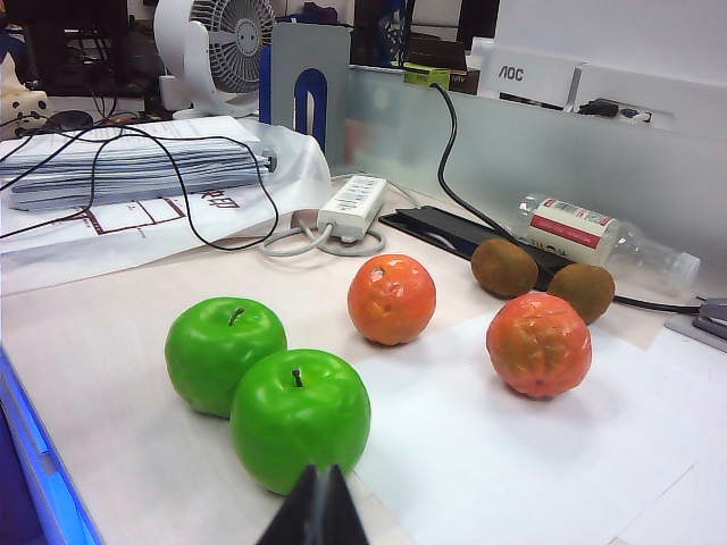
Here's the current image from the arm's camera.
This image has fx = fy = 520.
What's the depth to the point at (548, 169)?
A: 21.5 cm
B: 120.5 cm
C: 67.8 cm
D: 38.2 cm
C
What's the depth to the point at (140, 383)?
A: 25.4 cm
B: 38.1 cm
B
What's the depth to the point at (485, 387)?
A: 40.4 cm
B: 26.3 cm
A
What's the depth to the point at (316, 324)?
A: 47.0 cm
B: 77.3 cm
A
What's the depth to the point at (449, 486)?
A: 31.5 cm
B: 15.8 cm
A
What's the depth to the point at (458, 479)?
A: 32.0 cm
B: 70.0 cm
A
